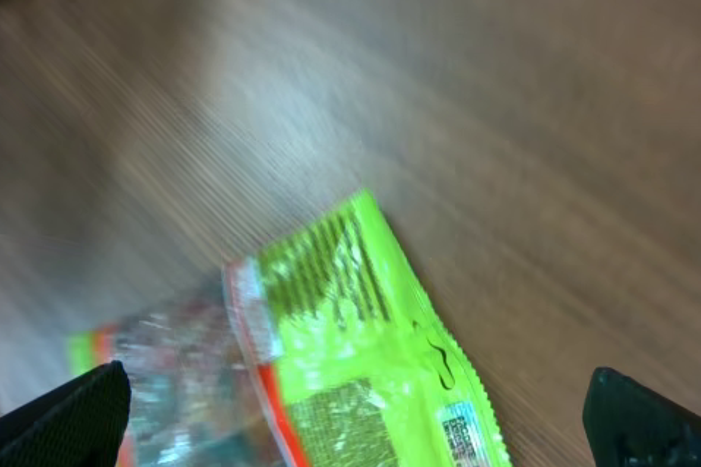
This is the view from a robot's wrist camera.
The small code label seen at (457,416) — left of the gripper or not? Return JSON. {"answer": false}
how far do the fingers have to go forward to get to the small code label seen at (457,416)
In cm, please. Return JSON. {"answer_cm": 7.0}
